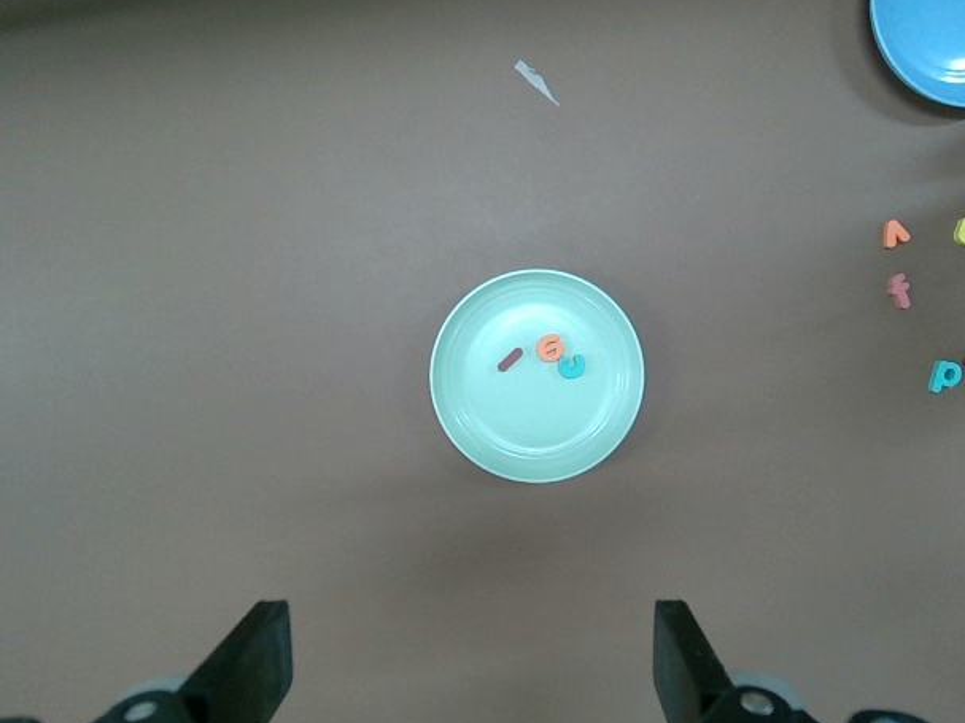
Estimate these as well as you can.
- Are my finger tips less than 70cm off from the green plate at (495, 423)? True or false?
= true
